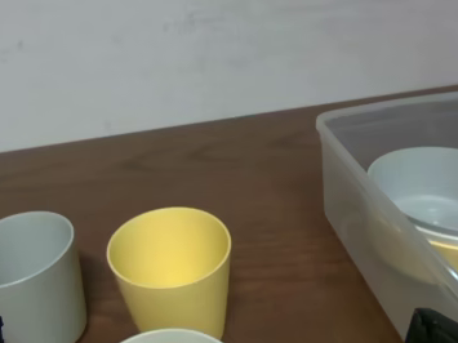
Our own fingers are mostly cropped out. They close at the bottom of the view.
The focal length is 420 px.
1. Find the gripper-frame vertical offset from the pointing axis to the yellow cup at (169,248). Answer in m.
Down 0.10 m
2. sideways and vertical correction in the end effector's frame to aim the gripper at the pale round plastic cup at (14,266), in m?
Left 0.13 m, down 0.12 m
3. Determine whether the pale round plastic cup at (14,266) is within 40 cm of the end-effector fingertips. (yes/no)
Yes
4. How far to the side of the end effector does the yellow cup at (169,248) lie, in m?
Left 0.02 m
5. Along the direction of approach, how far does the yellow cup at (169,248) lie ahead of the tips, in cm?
Around 18 cm
